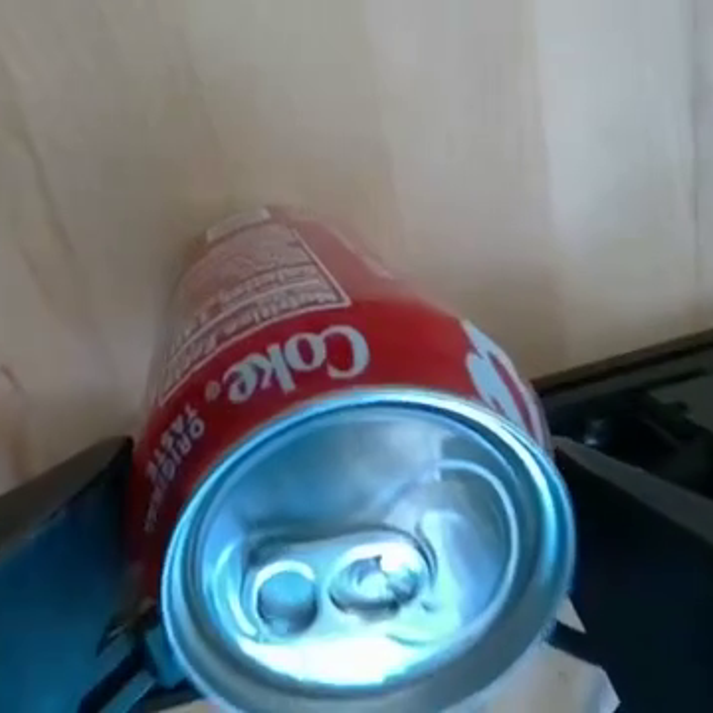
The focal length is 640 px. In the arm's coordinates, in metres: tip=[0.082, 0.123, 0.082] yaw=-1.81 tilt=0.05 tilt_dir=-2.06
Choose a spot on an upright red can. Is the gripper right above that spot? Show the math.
Upright red can: pixel (351, 519)
Spot straight below the gripper: (349, 467)
Offset right in the picture ~ -0.004 m
Offset up in the picture ~ 0.007 m (measured parallel to the ground, though from here the point appears below the landing spot)
Picture right, in the arm's axes = (cos(yaw), sin(yaw)) = (cos(-1.81), sin(-1.81)) = (-0.237, -0.972)
Picture up, in the arm's axes = (-sin(yaw), cos(yaw)) = (0.972, -0.237)
Move = offset right * picture right + offset up * picture up = -0.004 * (-0.237, -0.972) + 0.007 * (0.972, -0.237) = (0.008, 0.002) m
New position = tip + move = (0.082, 0.123) + (0.008, 0.002) = (0.090, 0.125) m
Length of the move = sqrt(0.008**2 + 0.002**2) = 0.008 m
Lined up (within 0.02 m)? 0.008 < 0.02, so yes
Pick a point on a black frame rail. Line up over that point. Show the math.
Black frame rail: pixel (664, 363)
Spot straight below the gripper: (349, 467)
Offset right in the picture ~ 0.110 m
Offset up in the picture ~ -0.016 m (measured parallel to the ground, though from here the point appears above the landing spot)
Picture right, in the arm's axes = (cos(yaw), sin(yaw)) = (cos(-1.81), sin(-1.81)) = (-0.237, -0.972)
Picture up, in the arm's axes = (-sin(yaw), cos(yaw)) = (0.972, -0.237)
Move = offset right * picture right + offset up * picture up = 0.110 * (-0.237, -0.972) + (-0.016) * (0.972, -0.237) = (-0.042, -0.103) m
New position = tip + move = (0.082, 0.123) + (-0.042, -0.103) = (0.040, 0.020) m
Length of the move = sqrt((-0.042)**2 + (-0.103)**2) = 0.111 m
Lined up to begin with (within 0.02 m)? 0.111 >= 0.02, so no
